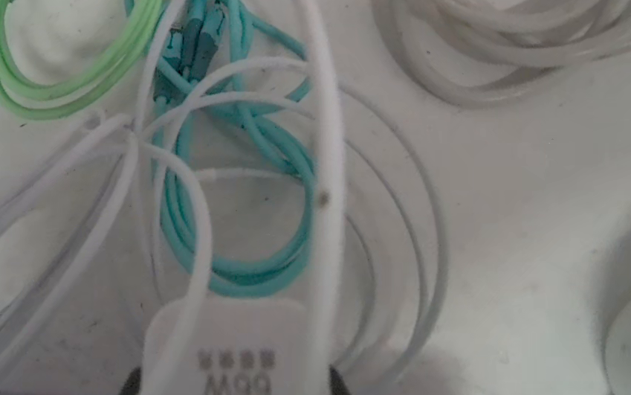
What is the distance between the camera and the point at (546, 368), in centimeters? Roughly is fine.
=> 18 centimeters
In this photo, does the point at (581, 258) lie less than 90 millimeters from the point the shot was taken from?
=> No
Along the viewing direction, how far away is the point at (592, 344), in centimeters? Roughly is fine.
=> 19 centimeters
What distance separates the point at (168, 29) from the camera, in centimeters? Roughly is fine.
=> 16 centimeters
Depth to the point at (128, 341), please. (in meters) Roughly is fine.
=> 0.17 meters
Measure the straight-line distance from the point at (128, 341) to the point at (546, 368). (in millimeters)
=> 134 millimeters
